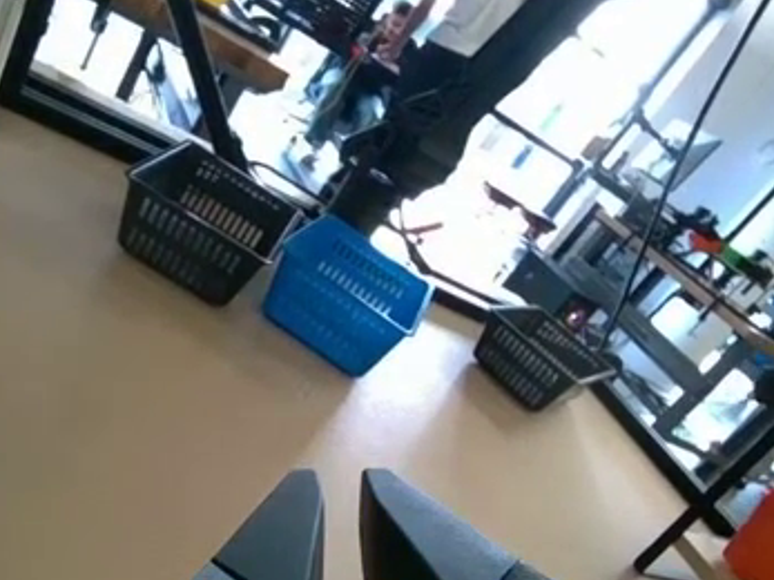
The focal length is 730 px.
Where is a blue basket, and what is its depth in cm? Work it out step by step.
Position in the image: (349, 300)
Edges: (284, 256), (402, 337)
Size in pixels = √((402 - 284)² + (337 - 256)²) = 143 px
Actual size ≈ 9.9 cm
Depth = focal length · actual size / size in pixels = 730 · 9.9 / 143 = 50.5 cm
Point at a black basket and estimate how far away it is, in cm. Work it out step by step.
Position in the image: (531, 353)
Edges: (488, 321), (576, 390)
Size in pixels = √((576 - 488)² + (390 - 321)²) = 112 px
Actual size ≈ 10.5 cm
Depth = focal length · actual size / size in pixels = 730 · 10.5 / 112 = 68.4 cm
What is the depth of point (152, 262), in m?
0.491
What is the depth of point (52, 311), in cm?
39.5
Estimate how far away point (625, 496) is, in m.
0.655
